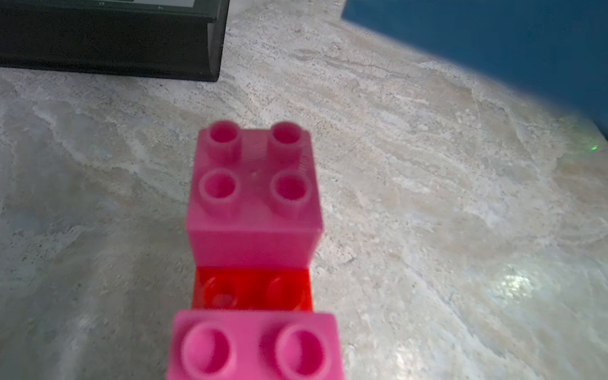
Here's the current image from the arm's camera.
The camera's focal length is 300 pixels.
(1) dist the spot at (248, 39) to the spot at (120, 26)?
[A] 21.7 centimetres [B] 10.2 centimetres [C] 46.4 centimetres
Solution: B
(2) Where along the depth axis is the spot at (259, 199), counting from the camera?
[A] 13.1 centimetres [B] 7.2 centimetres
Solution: B
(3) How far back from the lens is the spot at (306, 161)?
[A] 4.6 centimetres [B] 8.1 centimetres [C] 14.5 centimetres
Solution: B
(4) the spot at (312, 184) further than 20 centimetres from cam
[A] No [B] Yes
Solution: A
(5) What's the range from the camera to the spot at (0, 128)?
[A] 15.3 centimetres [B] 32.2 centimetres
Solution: A
